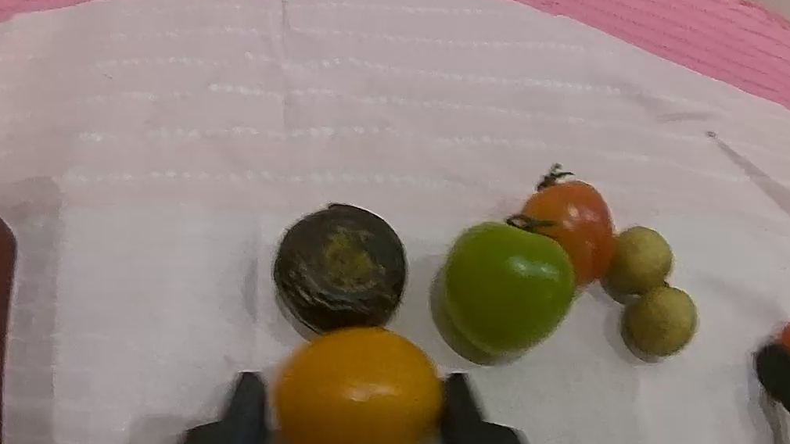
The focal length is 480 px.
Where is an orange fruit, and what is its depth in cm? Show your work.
Location: (358, 395)
Edge pixels: (277, 414), (439, 381)
Apparent span = √((439 - 277)² + (414 - 381)²) = 165 px
Real span ≈ 3.7 cm
Distance from the camera = focal length × real span / apparent span = 480 × 3.7 / 165 = 10.8 cm
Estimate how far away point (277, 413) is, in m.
0.108
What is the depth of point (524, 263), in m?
0.115
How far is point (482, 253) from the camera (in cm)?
11.9
